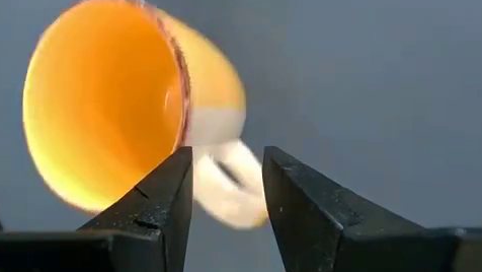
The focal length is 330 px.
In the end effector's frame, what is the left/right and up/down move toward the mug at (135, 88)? It needs 2.0 in left and 0.0 in up.
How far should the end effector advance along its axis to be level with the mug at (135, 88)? Estimated 3.3 in.
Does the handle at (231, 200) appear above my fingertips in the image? No.
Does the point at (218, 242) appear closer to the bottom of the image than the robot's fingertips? Yes.
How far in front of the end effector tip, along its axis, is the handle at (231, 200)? Something like 0.8 in.
